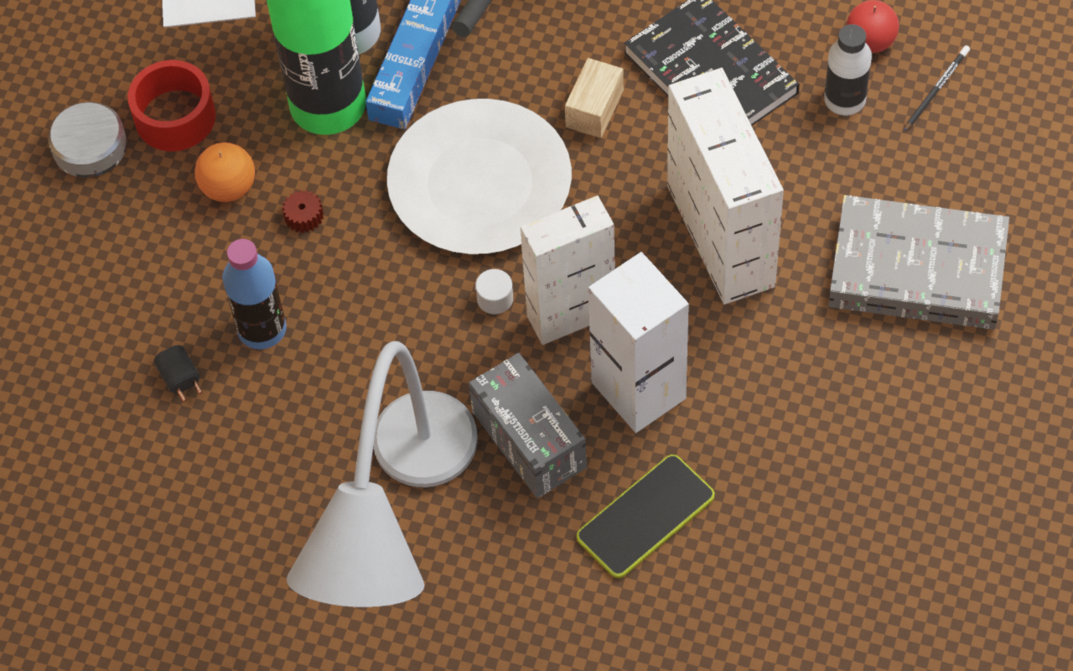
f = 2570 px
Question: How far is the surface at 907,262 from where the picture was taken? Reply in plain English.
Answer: In camera coordinates, the surface at 907,262 has a depth of 2.77 m.

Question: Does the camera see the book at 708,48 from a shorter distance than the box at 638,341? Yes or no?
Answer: No.

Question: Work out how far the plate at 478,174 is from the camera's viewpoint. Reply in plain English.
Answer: From the look of it, the plate at 478,174 is 2.88 m from the camera.

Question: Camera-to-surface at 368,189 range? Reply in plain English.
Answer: The surface at 368,189 has a depth from the camera of 2.88 m.

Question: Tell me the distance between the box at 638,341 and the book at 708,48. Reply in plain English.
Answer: The straight-line distance between the box at 638,341 and the book at 708,48 is 0.52 m.

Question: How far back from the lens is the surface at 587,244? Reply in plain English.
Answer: From the viewpoint of this photo, the surface at 587,244 is 2.64 m away.

